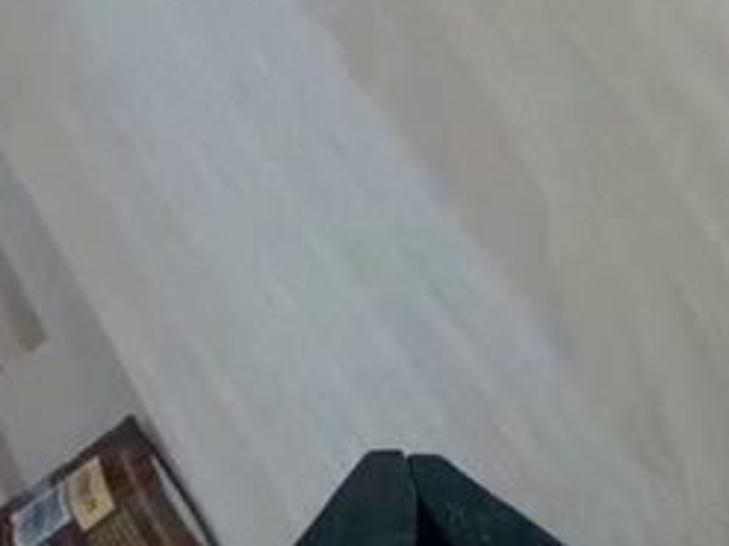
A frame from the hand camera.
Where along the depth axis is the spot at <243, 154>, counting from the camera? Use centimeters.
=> Looking through the camera, the spot at <243, 154> is about 21.3 cm away.
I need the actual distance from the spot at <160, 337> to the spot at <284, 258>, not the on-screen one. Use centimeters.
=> A straight line from the spot at <160, 337> to the spot at <284, 258> would be 3.2 cm long.
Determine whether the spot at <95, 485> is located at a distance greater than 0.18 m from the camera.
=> yep
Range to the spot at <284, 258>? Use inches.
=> The depth of the spot at <284, 258> is 8.0 in.
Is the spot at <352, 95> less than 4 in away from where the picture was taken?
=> nope
